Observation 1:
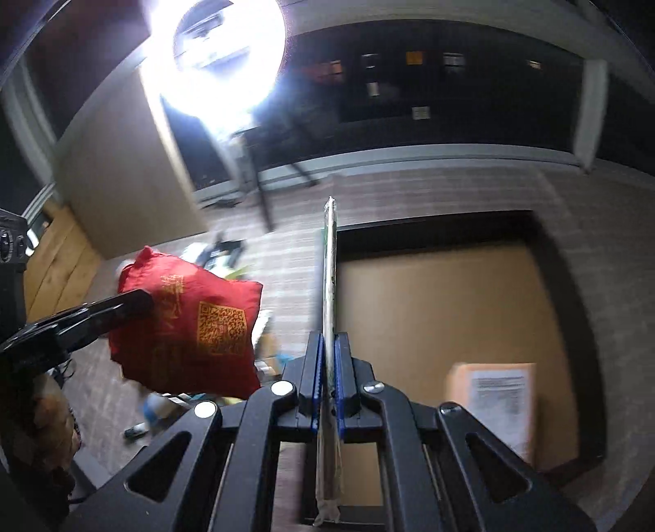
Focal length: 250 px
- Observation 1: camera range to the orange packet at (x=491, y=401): 16.4 cm
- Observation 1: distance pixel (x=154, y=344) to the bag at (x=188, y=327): 2.7 cm
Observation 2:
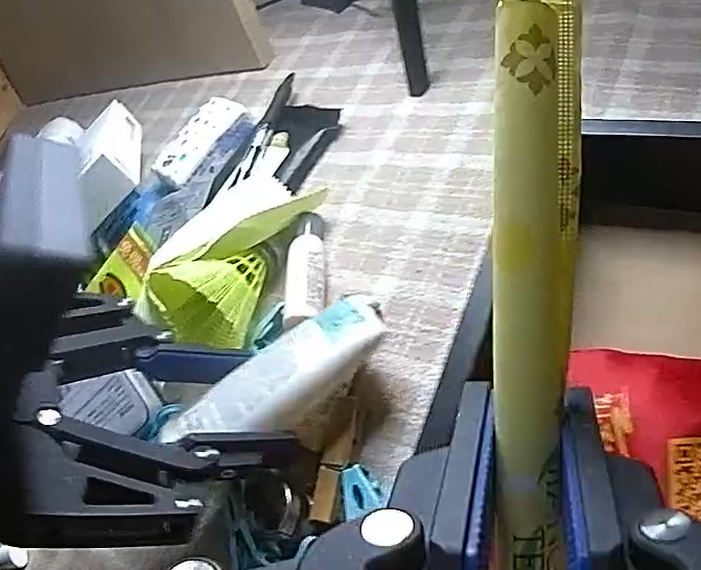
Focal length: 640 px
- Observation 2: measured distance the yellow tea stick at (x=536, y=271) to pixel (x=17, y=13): 81.7 cm
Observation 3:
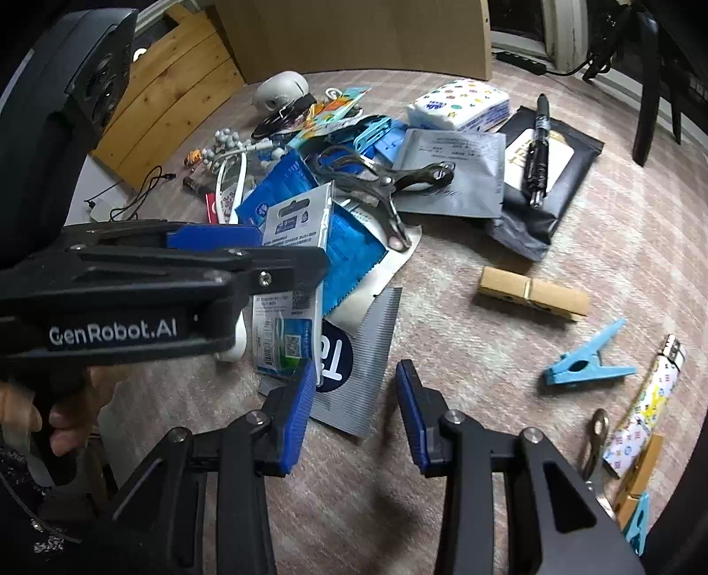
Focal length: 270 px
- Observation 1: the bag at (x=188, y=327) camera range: 14.5 cm
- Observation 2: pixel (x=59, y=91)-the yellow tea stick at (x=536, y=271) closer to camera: The yellow tea stick at (x=536, y=271)
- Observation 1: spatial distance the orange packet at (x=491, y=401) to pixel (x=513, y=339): 10.6 cm
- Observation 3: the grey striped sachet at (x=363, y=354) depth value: 13.5 cm
